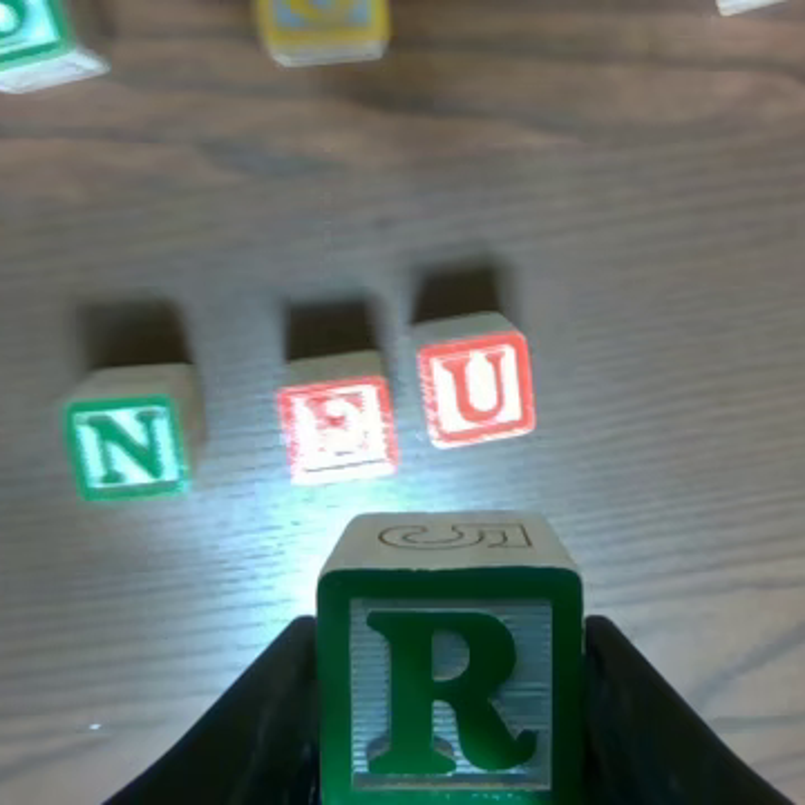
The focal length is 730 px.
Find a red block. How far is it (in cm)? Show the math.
Location: (475, 370)
Edges: (423, 386), (532, 371)
Span in pixels = sqrt((532 - 423)**2 + (386 - 371)**2) = 110 px
Physical span ~ 3.1 cm
Distance = focal length * physical span / span in pixels = 730 * 3.1 / 110 = 20.6 cm
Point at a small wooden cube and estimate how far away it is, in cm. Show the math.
Location: (133, 410)
Edges: (68, 439), (204, 426)
Span in pixels = sqrt((204 - 68)**2 + (439 - 426)**2) = 137 px
Physical span ~ 3.6 cm
Distance = focal length * physical span / span in pixels = 730 * 3.6 / 137 = 19.2 cm
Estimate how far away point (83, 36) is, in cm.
17.5
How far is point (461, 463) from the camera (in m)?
0.24
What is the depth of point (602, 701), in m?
0.07
